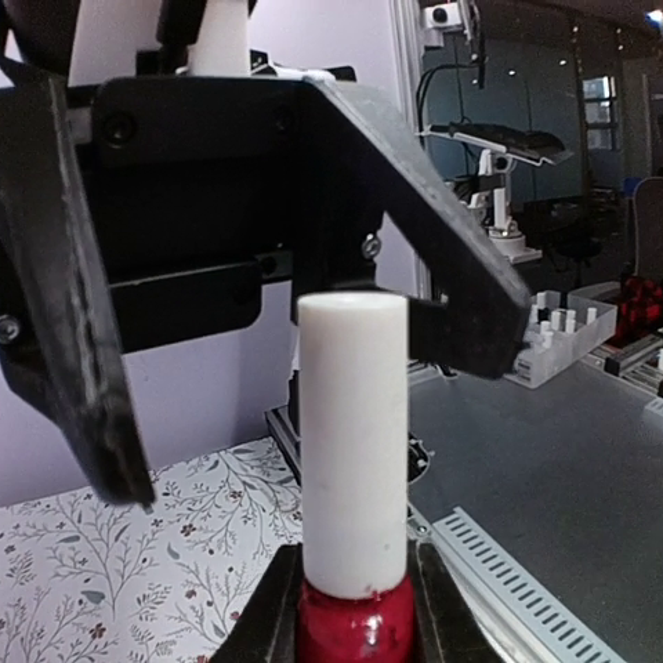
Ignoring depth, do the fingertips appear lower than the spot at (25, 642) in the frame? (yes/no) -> No
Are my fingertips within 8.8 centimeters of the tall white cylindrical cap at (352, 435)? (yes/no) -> Yes
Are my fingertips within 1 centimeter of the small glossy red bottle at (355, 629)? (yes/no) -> No
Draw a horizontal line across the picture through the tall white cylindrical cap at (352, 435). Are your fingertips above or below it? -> Below
